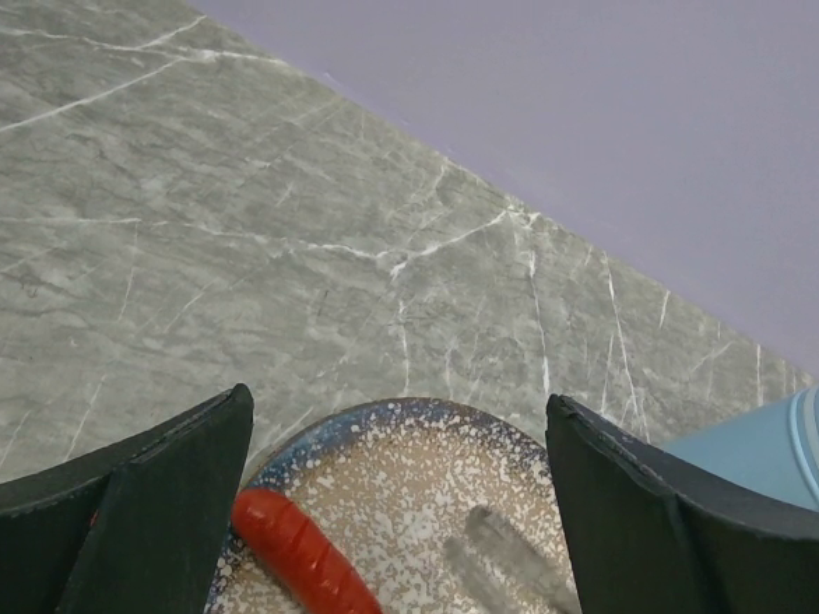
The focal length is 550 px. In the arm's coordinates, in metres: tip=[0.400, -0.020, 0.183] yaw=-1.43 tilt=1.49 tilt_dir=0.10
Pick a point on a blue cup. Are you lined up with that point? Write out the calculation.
Blue cup: at (798, 451)
Where the gripper would land if lowered vertically: (260, 522)
Gap right in the image ≈ 0.264 m
Gap up in the image ≈ 0.054 m
Image right, in the arm's axes = (cos(yaw), sin(yaw)) = (cos(-1.43), sin(-1.43)) = (0.140, -0.990)
Image up, in the arm's axes = (-sin(yaw), cos(yaw)) = (0.990, 0.140)
Move = gap right × image right + gap up × image up = 0.264 × (0.140, -0.990) + 0.054 × (0.990, 0.140) = (0.090, -0.254) m
Target = tip + move = (0.400, -0.020) + (0.090, -0.254) = (0.490, -0.274) m
Length of the move = √(0.090² + (-0.254)²) = 0.269 m
Lined up (within 0.02 m)? 0.269 ≥ 0.02, so no
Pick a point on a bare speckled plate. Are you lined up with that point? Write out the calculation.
Bare speckled plate: at (387, 474)
Where the gripper would land if lowered vertically: (260, 522)
Gap right in the image ≈ 0.073 m
Gap up in the image ≈ 0.044 m
Image right, in the arm's axes = (cos(yaw), sin(yaw)) = (cos(-1.43), sin(-1.43)) = (0.140, -0.990)
Image up, in the arm's axes = (-sin(yaw), cos(yaw)) = (0.990, 0.140)
Move = gap right × image right + gap up × image up = 0.073 × (0.140, -0.990) + 0.044 × (0.990, 0.140) = (0.054, -0.066) m
Target = tip + move = (0.400, -0.020) + (0.054, -0.066) = (0.454, -0.086) m
Length of the move = √(0.054² + (-0.066)²) = 0.085 m
Lined up (within 0.02 m)? 0.085 ≥ 0.02, so no
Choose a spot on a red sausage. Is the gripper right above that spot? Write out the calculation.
Red sausage: at (278, 532)
Where the gripper would land if lowered vertically: (260, 522)
Gap right in the image ≈ 0.009 m
Gap up in the image ≈ -0.003 m
Image right, in the arm's axes = (cos(yaw), sin(yaw)) = (cos(-1.43), sin(-1.43)) = (0.140, -0.990)
Image up, in the arm's axes = (-sin(yaw), cos(yaw)) = (0.990, 0.140)
Move = gap right × image right + gap up × image up = 0.009 × (0.140, -0.990) + (-0.003) × (0.990, 0.140) = (-0.002, -0.009) m
Target = tip + move = (0.400, -0.020) + (-0.002, -0.009) = (0.398, -0.029) m
Length of the move = √((-0.002)² + (-0.009)²) = 0.009 m
Lined up (within 0.02 m)? 0.009 < 0.02, so yes
